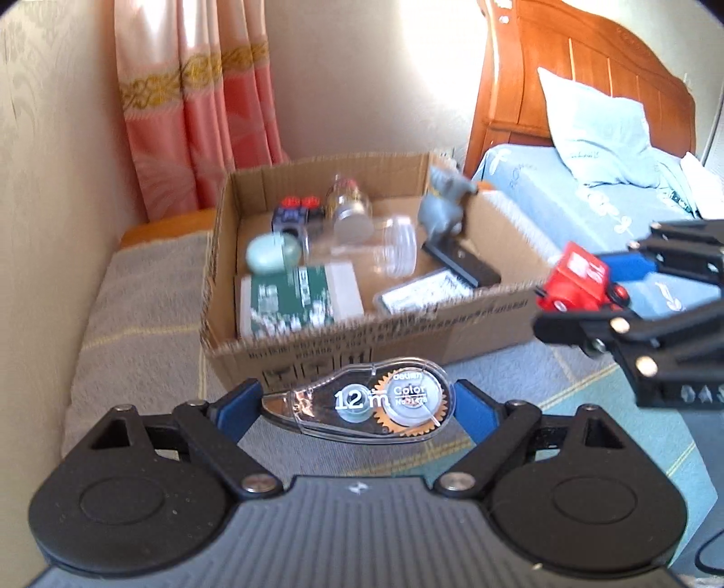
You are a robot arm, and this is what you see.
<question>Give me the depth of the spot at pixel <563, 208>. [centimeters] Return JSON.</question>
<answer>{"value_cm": 69.9}</answer>
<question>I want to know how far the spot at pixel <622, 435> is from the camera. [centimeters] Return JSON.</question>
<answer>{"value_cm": 6.7}</answer>
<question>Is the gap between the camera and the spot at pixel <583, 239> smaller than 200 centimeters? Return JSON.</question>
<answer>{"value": true}</answer>
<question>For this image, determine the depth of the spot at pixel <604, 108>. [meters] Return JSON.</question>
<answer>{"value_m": 0.822}</answer>
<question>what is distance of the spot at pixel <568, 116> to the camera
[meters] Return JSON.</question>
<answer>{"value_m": 0.808}</answer>
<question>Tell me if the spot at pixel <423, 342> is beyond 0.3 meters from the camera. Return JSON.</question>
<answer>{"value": false}</answer>
